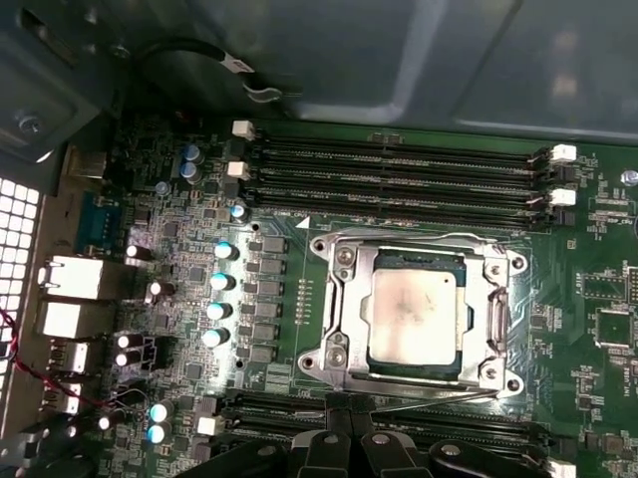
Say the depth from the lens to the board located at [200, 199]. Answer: 198 millimeters
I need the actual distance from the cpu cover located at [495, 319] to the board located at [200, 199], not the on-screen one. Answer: 152 millimeters
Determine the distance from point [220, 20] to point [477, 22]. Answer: 87 millimeters
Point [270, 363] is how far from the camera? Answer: 186 millimeters
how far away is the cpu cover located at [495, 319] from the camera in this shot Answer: 177 millimeters
